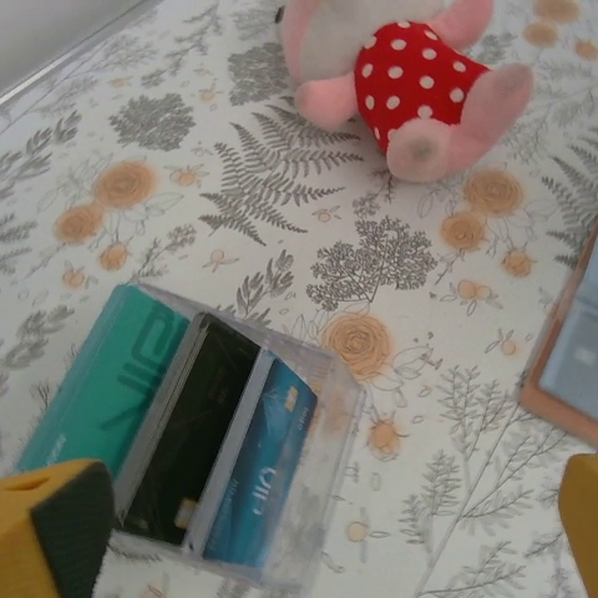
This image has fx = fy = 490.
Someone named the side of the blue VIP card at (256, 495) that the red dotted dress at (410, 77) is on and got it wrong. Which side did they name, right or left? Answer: Left
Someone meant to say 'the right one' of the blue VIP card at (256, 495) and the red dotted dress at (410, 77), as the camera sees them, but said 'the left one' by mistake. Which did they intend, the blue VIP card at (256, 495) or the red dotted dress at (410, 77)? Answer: The red dotted dress
